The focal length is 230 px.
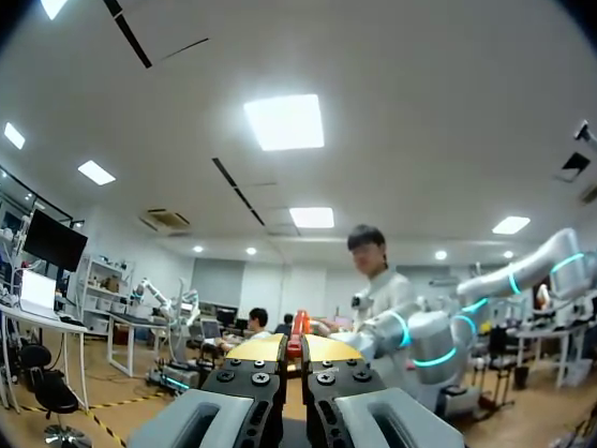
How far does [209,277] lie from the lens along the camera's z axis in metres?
5.337

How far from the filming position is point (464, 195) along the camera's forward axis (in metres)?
2.422

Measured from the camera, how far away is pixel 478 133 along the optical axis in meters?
1.502

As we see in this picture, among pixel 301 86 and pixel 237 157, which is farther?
pixel 237 157

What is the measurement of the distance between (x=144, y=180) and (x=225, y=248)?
245.6 cm

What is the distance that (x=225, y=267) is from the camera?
5397mm

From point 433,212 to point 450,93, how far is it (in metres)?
2.061

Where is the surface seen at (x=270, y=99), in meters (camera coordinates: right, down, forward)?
(-0.209, -0.956, 1.539)

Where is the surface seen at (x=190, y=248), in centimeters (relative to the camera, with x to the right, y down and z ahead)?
(-251.9, 53.5, 485.0)

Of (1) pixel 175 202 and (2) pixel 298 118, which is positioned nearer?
(2) pixel 298 118

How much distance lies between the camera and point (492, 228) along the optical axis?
10.193 ft

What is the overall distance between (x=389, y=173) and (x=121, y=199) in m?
4.197

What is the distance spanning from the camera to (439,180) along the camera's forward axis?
2.271m

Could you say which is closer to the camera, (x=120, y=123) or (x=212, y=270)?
(x=120, y=123)

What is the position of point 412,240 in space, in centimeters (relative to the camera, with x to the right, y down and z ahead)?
(212.3, 28.6, 387.0)

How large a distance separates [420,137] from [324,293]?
384.8 cm

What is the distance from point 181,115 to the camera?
66.33 inches

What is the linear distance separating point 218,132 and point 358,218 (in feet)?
7.588

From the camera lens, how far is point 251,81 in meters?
1.422

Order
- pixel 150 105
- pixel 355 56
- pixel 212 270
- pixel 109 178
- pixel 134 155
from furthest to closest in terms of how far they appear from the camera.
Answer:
pixel 212 270 > pixel 109 178 > pixel 134 155 > pixel 150 105 > pixel 355 56

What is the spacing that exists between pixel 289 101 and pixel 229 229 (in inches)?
117.78

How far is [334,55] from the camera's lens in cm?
119.0

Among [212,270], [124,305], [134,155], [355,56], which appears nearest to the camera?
[355,56]
